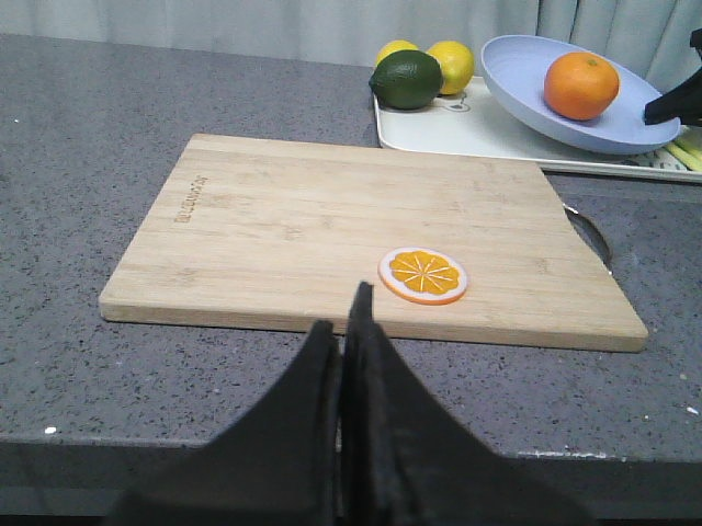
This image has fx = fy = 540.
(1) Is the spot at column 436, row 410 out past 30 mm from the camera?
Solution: Yes.
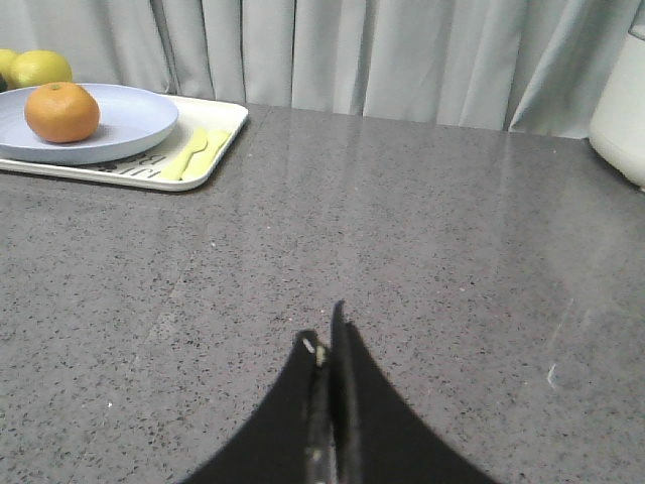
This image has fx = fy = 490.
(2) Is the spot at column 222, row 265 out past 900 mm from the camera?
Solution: No.
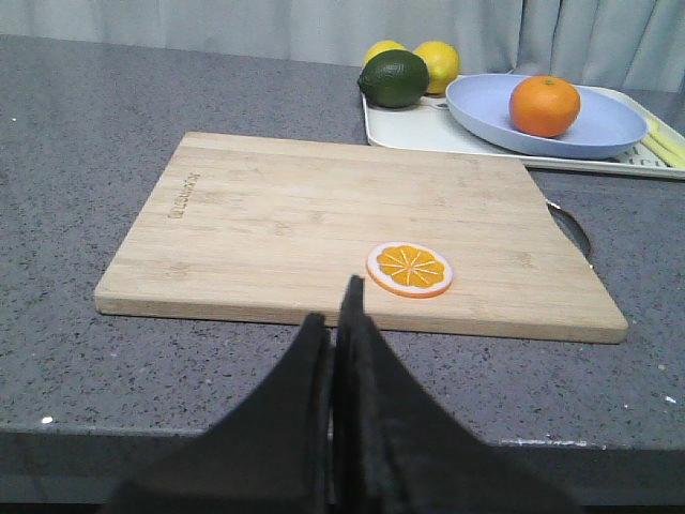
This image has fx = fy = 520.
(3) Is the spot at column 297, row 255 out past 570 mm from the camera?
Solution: No.
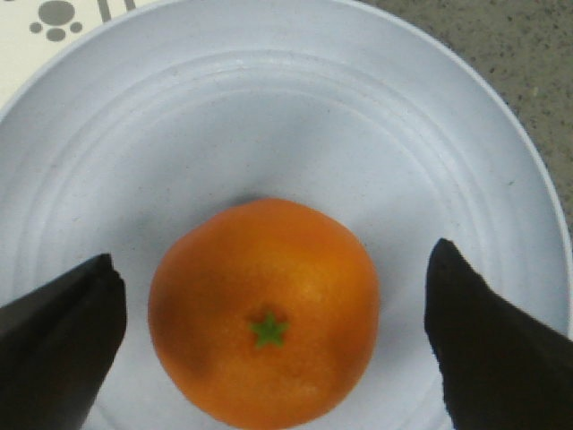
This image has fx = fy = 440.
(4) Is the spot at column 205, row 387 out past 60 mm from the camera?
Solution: Yes.
